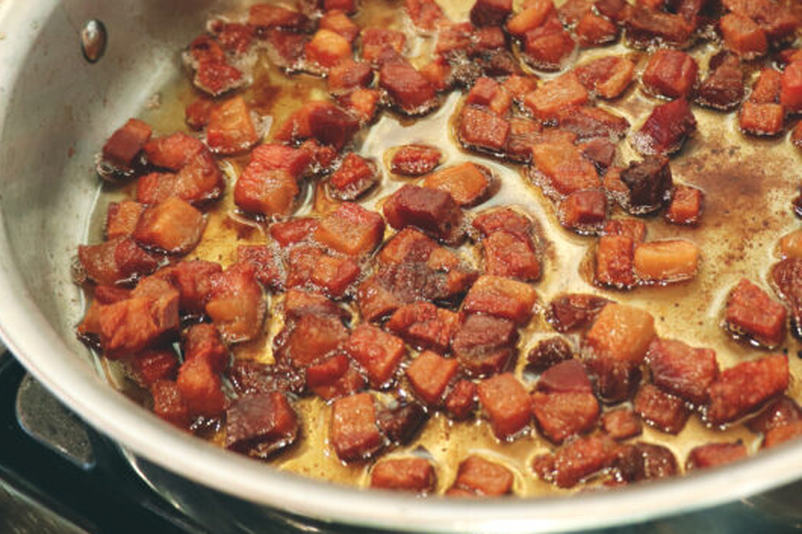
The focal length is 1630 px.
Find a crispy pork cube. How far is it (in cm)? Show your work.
Position in the image: (135, 319)
Endpoints: (85, 336), (179, 297)
Span in the image = √((179 − 85)² + (336 − 297)²) = 102 px
Real span ≈ 2.7 cm
Distance = focal length × real span ÷ span in the image = 1630 × 2.7 ÷ 102 = 43.1 cm
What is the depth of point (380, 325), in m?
0.432
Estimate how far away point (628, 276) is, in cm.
43.5
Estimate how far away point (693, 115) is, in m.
0.484
